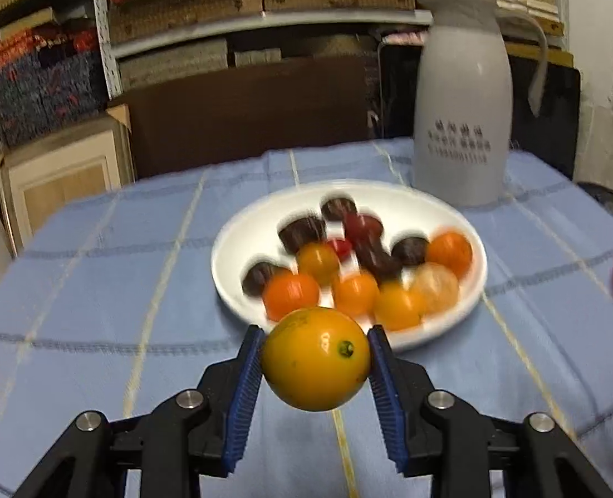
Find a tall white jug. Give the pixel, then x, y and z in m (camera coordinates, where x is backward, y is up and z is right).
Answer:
(464, 107), at (-0.358, 0.171, 0.190)

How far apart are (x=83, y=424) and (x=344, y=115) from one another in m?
1.193

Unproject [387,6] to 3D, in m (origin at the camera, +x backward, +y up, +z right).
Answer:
(-0.956, 0.849, 0.279)

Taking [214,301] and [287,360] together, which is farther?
[214,301]

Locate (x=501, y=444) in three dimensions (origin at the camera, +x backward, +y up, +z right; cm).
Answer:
(-6.4, -4.8, 4.7)

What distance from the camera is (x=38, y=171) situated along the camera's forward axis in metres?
0.966

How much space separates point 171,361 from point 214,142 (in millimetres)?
973

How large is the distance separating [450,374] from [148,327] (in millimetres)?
263

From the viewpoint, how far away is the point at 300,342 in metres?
0.102

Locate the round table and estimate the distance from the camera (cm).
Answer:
(97, 308), 31.5 cm

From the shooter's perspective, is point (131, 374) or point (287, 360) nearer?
point (287, 360)

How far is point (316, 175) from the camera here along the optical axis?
536 millimetres

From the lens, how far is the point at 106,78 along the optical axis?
949mm

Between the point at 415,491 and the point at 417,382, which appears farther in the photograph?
the point at 415,491

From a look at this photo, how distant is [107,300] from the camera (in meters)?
0.324

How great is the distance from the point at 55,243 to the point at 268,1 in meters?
0.966

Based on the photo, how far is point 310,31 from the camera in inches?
41.57

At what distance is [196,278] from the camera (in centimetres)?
34.7

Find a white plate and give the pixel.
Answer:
(379, 209)

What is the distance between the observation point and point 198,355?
26.3 cm
